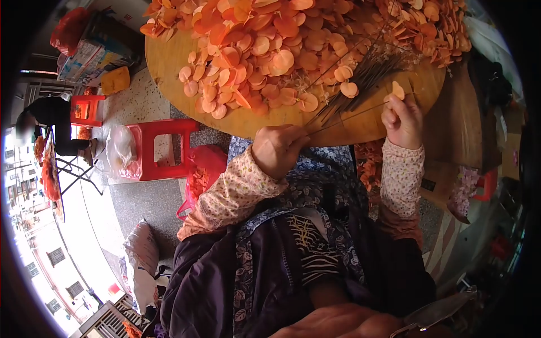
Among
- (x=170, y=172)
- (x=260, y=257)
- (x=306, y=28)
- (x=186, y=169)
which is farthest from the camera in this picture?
(x=186, y=169)

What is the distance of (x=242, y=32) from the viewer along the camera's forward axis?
0.236 m

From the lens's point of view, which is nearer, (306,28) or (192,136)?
(306,28)

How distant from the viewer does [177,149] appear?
111.1cm

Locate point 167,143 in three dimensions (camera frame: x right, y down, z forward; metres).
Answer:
(-0.768, -0.161, 1.126)

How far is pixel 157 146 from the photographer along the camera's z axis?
1134mm

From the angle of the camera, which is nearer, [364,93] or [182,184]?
[364,93]

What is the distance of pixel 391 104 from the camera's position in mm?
197

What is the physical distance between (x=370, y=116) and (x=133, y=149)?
2.876ft

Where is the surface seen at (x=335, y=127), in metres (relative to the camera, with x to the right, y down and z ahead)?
(0.120, -0.068, 0.292)

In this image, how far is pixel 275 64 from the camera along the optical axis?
259mm

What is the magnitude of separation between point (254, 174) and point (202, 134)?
0.990 m

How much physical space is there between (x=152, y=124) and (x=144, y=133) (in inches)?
2.89

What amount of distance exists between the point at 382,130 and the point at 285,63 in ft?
0.725

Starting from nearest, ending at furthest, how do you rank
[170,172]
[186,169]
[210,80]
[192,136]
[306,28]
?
[306,28]
[210,80]
[170,172]
[186,169]
[192,136]

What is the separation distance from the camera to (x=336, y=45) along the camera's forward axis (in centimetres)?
24.6

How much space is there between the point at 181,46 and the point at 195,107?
0.180m

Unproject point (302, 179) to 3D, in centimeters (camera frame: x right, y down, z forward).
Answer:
(7.5, 3.4, 39.2)

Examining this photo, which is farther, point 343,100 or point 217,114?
point 217,114

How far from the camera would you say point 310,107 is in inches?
11.43

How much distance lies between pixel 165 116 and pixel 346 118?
4.151ft

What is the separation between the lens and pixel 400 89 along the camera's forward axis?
174 mm

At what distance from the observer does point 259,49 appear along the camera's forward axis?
252 millimetres
